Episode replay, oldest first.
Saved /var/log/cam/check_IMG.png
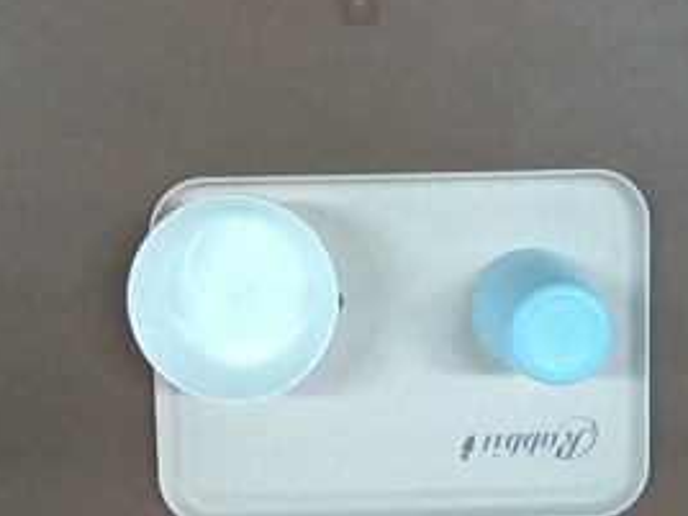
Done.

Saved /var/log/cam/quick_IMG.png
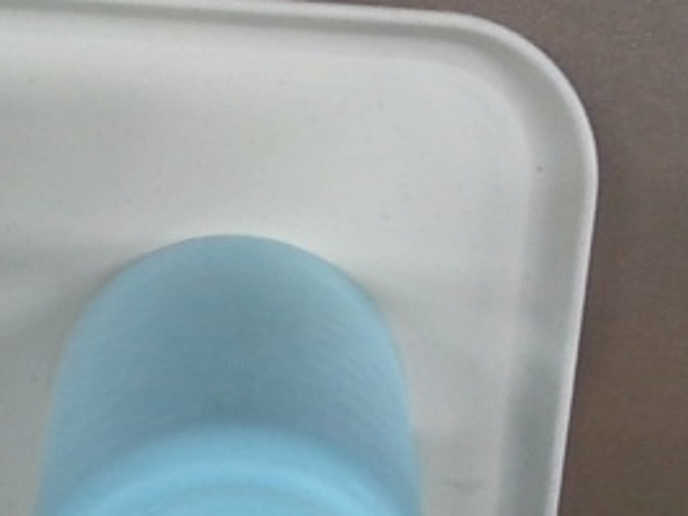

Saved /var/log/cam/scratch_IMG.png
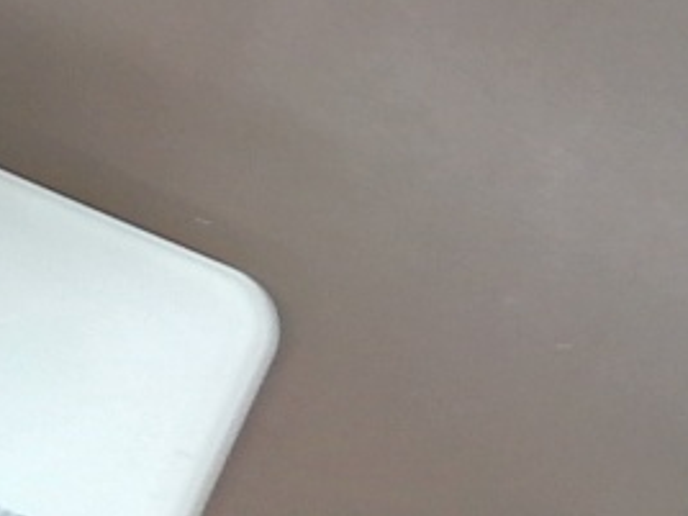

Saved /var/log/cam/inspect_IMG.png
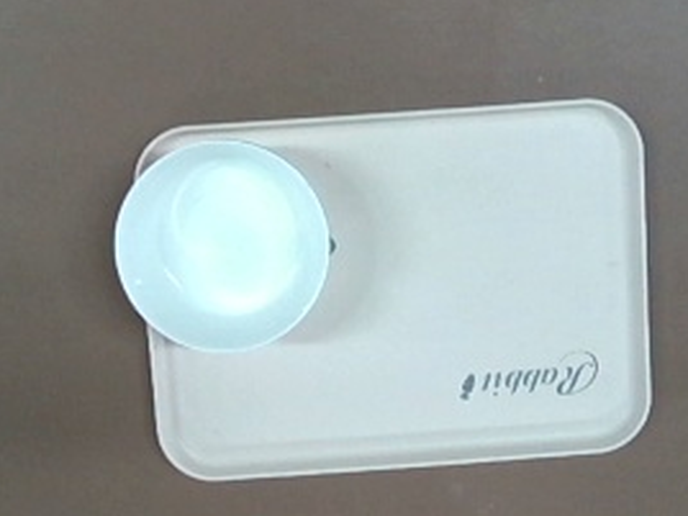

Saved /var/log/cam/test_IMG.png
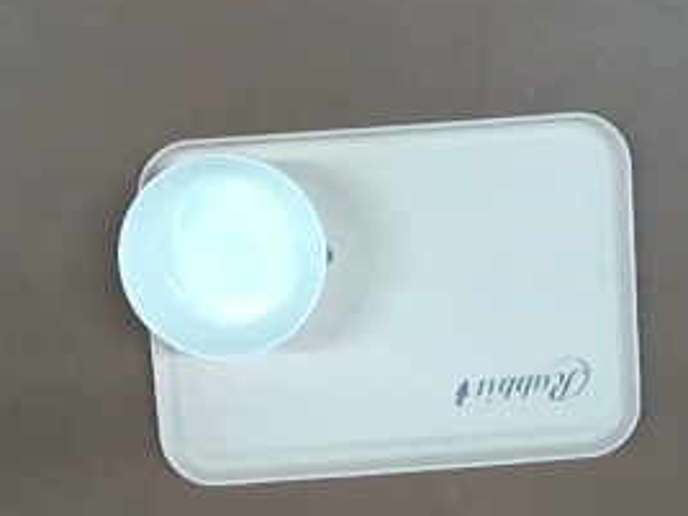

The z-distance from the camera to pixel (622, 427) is 64.9 cm.
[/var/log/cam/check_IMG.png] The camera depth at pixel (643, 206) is 61.8 cm.
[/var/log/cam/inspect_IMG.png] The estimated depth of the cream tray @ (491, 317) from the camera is 61.8 cm.
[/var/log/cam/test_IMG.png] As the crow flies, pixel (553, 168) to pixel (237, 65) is 20.6 cm.
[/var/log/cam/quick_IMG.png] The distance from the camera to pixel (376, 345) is 20.6 cm.
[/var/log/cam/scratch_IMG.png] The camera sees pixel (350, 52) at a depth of 48.8 cm.
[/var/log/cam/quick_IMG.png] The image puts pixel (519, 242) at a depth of 21.2 cm.
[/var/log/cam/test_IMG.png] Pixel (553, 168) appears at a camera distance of 62.2 cm.
